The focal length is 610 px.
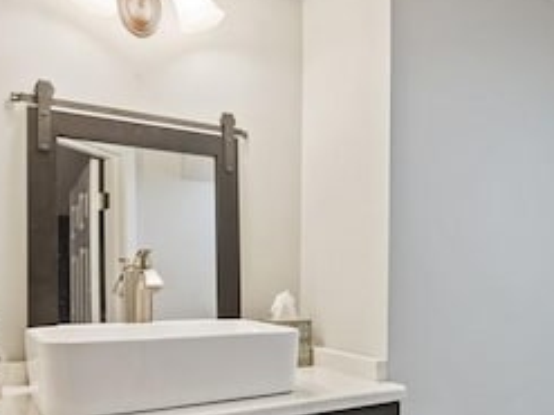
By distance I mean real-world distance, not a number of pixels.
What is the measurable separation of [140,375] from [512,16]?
1485mm

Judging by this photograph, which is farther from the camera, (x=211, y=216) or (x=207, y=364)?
(x=211, y=216)

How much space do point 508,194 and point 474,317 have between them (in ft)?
1.32

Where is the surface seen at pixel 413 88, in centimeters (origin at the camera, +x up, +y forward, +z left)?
(32, 168, -38)

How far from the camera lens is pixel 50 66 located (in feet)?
5.80

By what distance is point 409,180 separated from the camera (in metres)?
1.65

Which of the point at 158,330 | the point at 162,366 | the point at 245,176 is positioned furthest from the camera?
the point at 245,176

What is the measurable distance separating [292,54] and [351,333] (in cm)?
90

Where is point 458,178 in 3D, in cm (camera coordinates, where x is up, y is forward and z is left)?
(9, 172, -53)

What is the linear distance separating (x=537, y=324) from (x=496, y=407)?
1.01ft

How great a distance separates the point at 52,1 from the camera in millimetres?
1788

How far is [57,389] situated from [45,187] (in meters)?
0.63

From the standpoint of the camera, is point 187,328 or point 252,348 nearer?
point 252,348

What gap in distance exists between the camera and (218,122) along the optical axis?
1.92m

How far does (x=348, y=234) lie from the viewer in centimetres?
175

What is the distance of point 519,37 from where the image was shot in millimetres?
1879

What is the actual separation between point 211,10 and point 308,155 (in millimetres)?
478

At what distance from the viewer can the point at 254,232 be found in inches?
76.4

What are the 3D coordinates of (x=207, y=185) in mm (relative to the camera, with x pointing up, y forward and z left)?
(54, 1884, 177)

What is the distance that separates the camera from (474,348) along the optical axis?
1.70m

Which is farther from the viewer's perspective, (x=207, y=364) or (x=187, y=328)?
(x=187, y=328)

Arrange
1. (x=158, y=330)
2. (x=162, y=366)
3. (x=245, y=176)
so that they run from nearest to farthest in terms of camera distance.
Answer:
(x=162, y=366), (x=158, y=330), (x=245, y=176)

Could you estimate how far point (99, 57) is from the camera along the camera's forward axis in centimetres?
182
